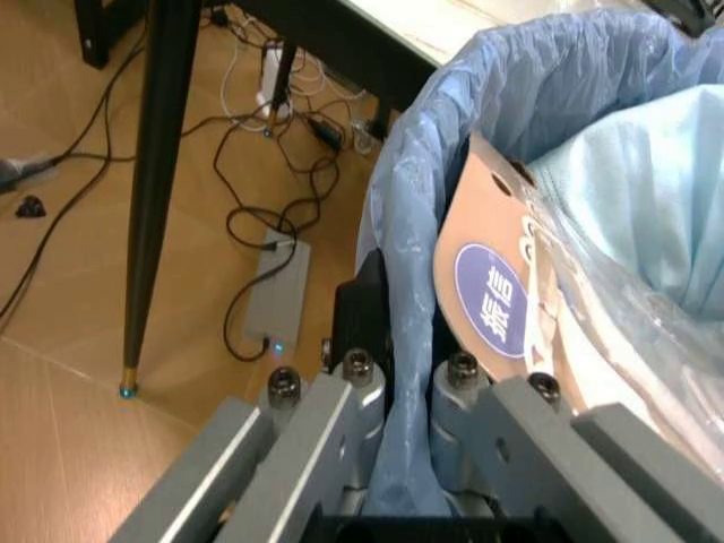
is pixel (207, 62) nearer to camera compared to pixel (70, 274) No
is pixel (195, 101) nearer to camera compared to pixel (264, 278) No
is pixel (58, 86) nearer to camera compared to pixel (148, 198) No
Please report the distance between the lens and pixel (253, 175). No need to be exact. 1.15 meters
